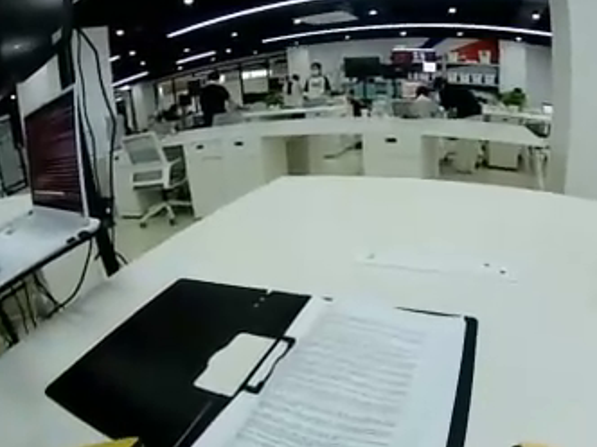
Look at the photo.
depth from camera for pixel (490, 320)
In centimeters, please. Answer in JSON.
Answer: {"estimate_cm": 43.4}
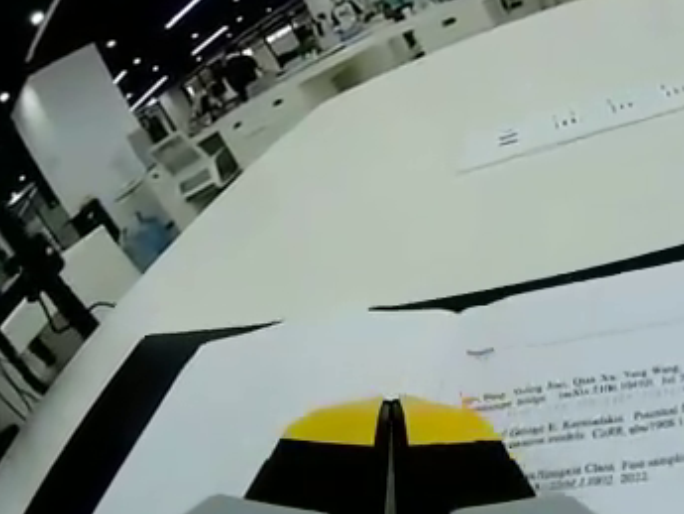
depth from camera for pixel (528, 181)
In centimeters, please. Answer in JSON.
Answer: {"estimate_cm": 20.8}
